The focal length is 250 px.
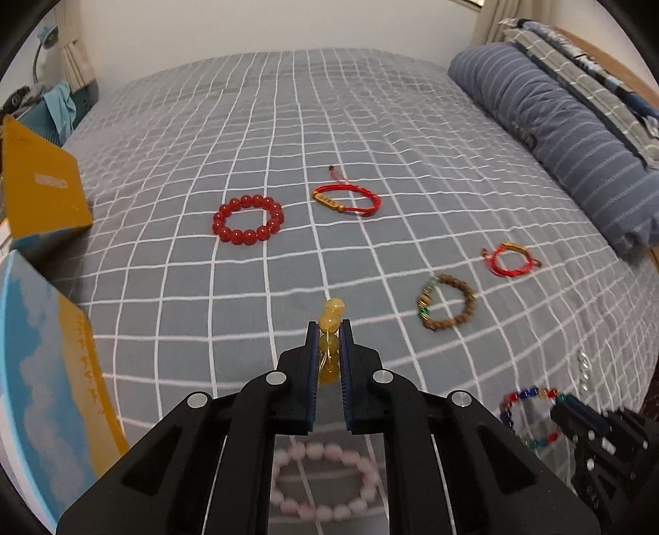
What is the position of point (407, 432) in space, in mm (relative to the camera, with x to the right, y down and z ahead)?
(19, 40, 50)

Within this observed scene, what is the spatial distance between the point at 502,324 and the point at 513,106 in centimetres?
69.4

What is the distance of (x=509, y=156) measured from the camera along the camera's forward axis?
1.424 feet

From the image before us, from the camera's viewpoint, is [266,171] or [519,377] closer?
[519,377]

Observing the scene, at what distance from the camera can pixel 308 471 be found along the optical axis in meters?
0.133

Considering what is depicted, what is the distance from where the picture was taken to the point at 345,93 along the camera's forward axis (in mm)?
531

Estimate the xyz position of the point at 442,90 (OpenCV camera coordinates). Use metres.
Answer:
(0.387, -0.606, 0.627)

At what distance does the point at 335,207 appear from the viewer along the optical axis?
0.266 metres

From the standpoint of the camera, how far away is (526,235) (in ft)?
0.895

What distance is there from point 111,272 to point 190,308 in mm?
123

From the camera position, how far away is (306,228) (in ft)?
0.823

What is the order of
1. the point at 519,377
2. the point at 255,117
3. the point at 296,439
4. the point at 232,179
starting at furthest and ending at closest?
the point at 255,117 > the point at 232,179 > the point at 519,377 > the point at 296,439

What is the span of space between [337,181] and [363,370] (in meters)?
0.264

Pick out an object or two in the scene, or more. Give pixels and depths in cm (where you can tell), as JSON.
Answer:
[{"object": "gray checked bedspread", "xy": [247, 132], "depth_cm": 38.5}, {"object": "red bead bracelet", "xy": [248, 220]}, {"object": "yellow box", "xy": [41, 194]}, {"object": "pink bead bracelet", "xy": [325, 478]}, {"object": "striped blue pillow", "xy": [548, 124]}]

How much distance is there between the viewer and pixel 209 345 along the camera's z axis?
174mm

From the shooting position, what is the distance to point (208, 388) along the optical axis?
0.510 ft

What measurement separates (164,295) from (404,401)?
213 mm

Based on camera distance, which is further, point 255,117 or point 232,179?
point 255,117
